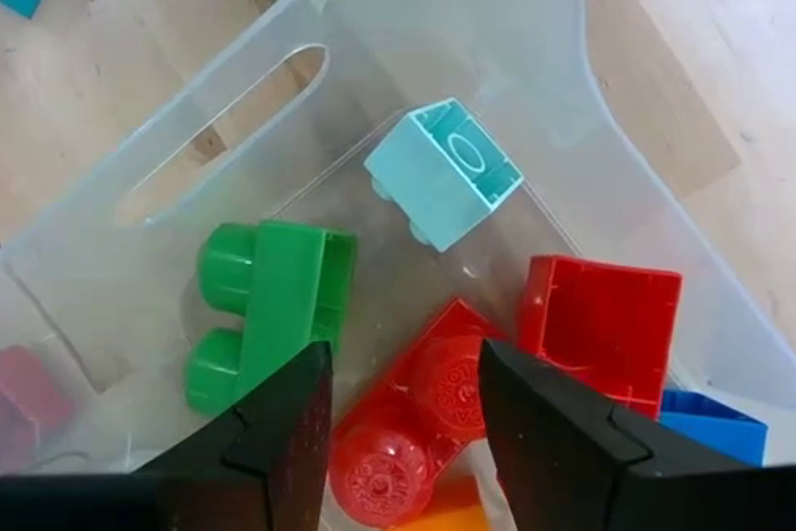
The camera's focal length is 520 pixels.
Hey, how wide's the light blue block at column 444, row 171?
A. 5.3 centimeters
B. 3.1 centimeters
B.
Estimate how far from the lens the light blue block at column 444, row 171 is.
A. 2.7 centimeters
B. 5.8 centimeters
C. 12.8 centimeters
C.
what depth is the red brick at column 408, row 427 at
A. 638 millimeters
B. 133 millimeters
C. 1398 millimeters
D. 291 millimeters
B.
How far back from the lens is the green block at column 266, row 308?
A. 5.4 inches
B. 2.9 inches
A.
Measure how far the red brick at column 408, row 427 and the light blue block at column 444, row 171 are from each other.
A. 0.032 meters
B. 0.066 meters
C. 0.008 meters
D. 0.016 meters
B.
